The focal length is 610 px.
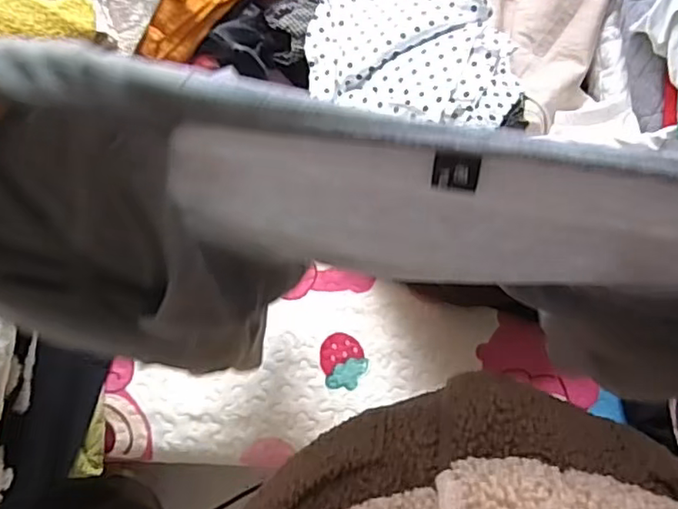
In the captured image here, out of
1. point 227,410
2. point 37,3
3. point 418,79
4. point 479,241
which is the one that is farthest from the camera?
point 227,410

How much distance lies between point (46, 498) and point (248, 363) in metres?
0.395

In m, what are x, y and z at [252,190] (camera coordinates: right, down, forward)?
(-0.032, -0.025, 0.254)

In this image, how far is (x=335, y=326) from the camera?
0.899 metres

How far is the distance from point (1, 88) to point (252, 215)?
0.098 m

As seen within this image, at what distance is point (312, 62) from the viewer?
0.915 metres

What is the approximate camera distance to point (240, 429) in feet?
2.876

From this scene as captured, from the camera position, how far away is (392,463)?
0.300 m

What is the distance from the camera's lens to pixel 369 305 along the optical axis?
0.902 meters

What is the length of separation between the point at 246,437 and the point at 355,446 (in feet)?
1.960

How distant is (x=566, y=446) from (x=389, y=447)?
90 millimetres

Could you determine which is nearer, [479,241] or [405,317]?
[479,241]

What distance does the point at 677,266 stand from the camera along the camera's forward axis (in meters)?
0.251

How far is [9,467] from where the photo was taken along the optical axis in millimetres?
793

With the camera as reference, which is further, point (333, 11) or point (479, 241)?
point (333, 11)

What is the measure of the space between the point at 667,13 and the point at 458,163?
2.339 ft

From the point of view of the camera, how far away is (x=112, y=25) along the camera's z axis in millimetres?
852

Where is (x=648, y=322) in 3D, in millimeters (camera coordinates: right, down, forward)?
(238, 52, 432)

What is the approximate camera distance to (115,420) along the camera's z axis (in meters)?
0.906

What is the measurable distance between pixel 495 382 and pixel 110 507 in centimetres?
99.1

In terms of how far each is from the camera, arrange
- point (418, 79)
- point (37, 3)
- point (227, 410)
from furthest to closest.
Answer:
point (227, 410), point (418, 79), point (37, 3)

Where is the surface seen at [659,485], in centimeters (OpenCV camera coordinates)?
(16.4, 11.7, 28.3)
